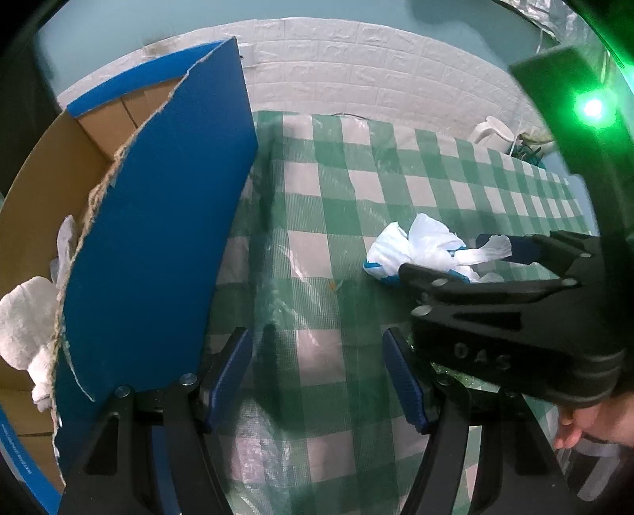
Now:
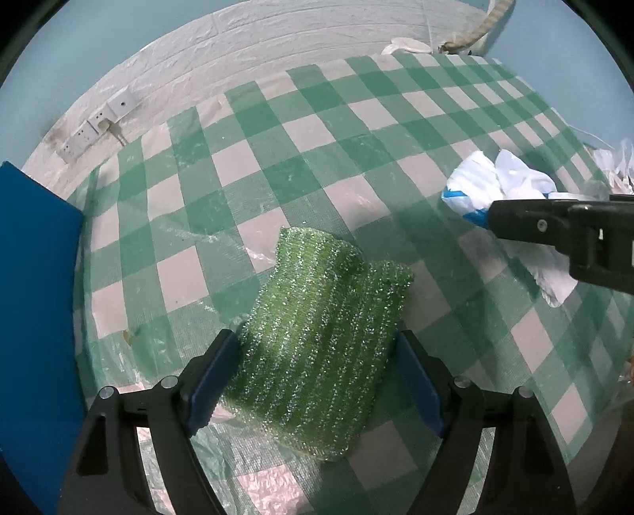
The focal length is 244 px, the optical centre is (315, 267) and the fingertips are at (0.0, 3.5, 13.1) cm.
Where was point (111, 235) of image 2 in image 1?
[311, 189]
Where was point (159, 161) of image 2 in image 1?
[359, 152]
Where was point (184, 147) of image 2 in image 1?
[381, 154]
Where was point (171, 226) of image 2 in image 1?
[376, 214]
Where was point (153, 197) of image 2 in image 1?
[355, 180]
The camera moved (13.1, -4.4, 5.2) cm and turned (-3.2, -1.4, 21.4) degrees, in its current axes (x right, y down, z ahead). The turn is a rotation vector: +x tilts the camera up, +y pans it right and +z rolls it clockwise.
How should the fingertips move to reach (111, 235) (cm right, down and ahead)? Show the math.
Match in image 1: (311, 189)
Lens distortion: too large to triangulate
Estimated depth ~ 13.6 cm
Right of the camera ~ -15.5 cm
Down from the camera ~ -2.4 cm
From the fingertips = (right, down, depth) - fingertips = (-15.5, -2.4, 13.6) - (0.0, 3.5, 13.1) = (-15.5, -5.9, 0.5) cm
Would the fingertips close on that exact spot? no
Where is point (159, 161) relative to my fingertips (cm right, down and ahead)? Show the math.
Match in image 1: (359, 152)
Lens distortion: too large to triangulate
Estimated depth ~ 15.8 cm
Right of the camera ~ -12.9 cm
Down from the camera ~ -8.8 cm
From the fingertips = (right, down, depth) - fingertips = (-12.9, -8.8, 15.8) - (0.0, 3.5, 13.1) = (-12.9, -12.3, 2.7) cm
Would the fingertips close on that exact spot? no
